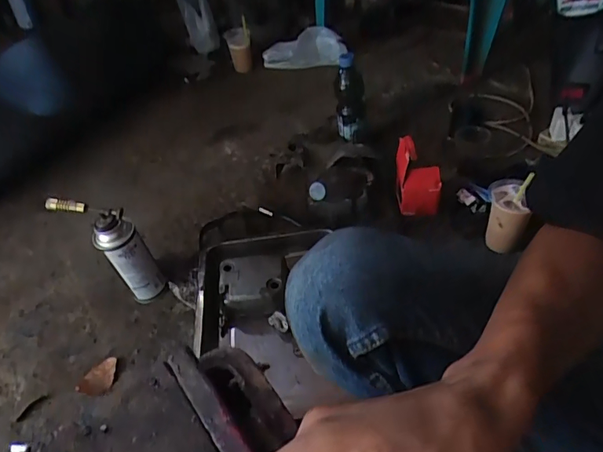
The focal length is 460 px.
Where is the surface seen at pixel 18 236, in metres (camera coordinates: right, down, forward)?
(-0.629, 0.024, 1.023)

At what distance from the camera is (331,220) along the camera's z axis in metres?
0.91

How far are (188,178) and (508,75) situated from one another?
34.42 inches

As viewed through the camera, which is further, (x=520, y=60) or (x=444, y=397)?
(x=520, y=60)

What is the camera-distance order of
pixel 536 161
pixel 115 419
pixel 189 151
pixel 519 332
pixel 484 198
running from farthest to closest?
pixel 189 151, pixel 536 161, pixel 484 198, pixel 115 419, pixel 519 332

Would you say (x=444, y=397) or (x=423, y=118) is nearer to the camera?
(x=444, y=397)

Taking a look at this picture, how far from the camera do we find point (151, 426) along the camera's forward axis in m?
0.38

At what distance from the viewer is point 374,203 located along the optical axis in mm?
912

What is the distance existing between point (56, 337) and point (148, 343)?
18.5 centimetres

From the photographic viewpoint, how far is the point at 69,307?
0.86m

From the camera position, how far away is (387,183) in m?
0.92

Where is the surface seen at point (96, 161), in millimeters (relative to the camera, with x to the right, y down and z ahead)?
(-469, -149, 1056)

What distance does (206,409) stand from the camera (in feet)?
1.27

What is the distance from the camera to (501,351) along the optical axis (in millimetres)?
258

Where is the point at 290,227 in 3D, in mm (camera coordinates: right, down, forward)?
(-23, 2, 929)

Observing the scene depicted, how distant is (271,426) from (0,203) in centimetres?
100.2

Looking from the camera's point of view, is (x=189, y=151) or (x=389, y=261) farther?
(x=189, y=151)

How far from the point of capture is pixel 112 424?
391 mm

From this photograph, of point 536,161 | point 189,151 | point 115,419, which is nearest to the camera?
point 115,419

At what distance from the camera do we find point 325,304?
327 mm

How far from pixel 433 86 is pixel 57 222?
997mm

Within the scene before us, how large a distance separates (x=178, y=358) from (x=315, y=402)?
0.29 m

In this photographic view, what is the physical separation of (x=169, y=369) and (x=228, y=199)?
1.972 feet
